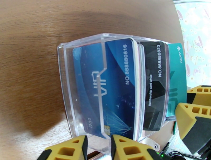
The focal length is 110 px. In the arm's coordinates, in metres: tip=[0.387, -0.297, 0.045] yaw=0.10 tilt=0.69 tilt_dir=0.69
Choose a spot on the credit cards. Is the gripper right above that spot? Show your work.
Credit cards: pixel (116, 86)
Spot straight below the gripper: (103, 137)
Gap right in the image ≈ 0.001 m
Gap up in the image ≈ 0.047 m
Image right, in the arm's axes = (cos(yaw), sin(yaw)) = (cos(0.10), sin(0.10)) = (0.995, 0.100)
Image up, in the arm's axes = (-sin(yaw), cos(yaw)) = (-0.100, 0.995)
Move = gap right · image right + gap up · image up = 0.001 · (0.995, 0.100) + 0.047 · (-0.100, 0.995) = (-0.004, 0.047) m
Goal = tip + move = (0.387, -0.297) + (-0.004, 0.047) = (0.383, -0.250) m
Distance to move = √((-0.004)² + 0.047²) = 0.047 m
Lined up (within 0.02 m)? 0.047 ≥ 0.02, so no
